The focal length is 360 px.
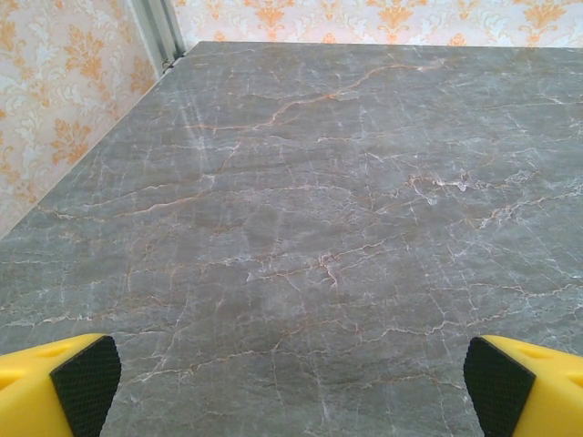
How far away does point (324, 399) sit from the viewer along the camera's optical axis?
159 mm

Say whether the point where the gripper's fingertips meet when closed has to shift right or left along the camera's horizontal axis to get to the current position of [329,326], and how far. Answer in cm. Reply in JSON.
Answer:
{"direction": "right", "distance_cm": 2.0}

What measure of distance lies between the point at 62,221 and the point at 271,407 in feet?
0.65

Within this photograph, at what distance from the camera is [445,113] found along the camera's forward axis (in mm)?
296

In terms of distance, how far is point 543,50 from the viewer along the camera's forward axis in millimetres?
348

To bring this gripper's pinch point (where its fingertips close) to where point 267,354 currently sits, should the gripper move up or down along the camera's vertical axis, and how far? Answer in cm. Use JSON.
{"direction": "down", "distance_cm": 3.2}

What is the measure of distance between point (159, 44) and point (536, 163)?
44.3 centimetres

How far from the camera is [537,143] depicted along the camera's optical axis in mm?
259

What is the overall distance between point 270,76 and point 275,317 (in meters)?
0.27

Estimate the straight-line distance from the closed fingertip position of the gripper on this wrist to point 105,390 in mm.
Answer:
48

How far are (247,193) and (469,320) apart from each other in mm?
158

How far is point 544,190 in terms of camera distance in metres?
0.23

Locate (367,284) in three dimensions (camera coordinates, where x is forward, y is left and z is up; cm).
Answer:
(19.5, -4.4, -3.6)

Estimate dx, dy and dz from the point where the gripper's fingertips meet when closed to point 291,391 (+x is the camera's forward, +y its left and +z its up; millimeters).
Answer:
(69, -1, -44)

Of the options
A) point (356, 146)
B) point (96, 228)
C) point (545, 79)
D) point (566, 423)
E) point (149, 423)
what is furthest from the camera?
point (545, 79)

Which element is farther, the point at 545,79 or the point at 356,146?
the point at 545,79

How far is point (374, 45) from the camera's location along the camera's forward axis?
39.5cm

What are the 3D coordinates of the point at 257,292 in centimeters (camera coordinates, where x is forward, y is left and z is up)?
(19.9, 1.7, -4.1)

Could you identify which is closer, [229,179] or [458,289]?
[458,289]

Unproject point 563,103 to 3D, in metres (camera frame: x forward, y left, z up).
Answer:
(0.288, -0.224, 0.094)

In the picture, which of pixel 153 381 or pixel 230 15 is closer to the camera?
pixel 153 381

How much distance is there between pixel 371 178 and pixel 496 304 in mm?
111

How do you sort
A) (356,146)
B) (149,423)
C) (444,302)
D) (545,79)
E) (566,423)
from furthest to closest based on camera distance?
(545,79) → (356,146) → (444,302) → (149,423) → (566,423)

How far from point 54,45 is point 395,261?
370 millimetres

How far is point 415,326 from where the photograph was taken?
6.97 inches

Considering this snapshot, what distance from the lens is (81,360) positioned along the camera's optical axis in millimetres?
79

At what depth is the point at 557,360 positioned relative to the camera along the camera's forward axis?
0.07 meters
